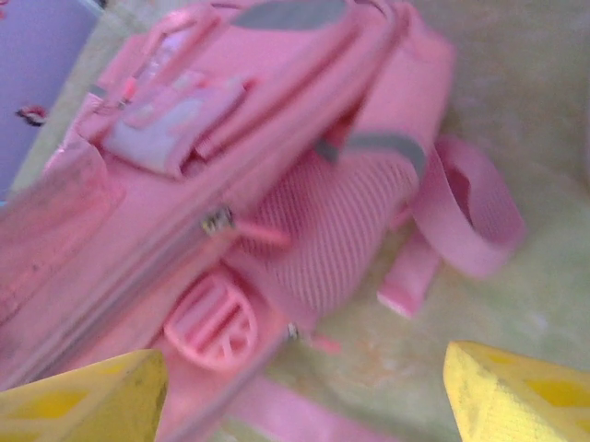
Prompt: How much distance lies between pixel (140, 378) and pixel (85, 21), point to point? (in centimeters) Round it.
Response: 75

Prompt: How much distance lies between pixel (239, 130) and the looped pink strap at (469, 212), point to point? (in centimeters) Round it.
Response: 12

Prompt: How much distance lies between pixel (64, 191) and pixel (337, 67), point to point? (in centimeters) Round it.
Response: 14

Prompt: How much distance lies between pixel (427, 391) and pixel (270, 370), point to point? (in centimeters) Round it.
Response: 10

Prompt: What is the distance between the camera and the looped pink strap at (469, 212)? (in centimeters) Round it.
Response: 19

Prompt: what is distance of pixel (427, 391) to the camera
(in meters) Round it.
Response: 0.19

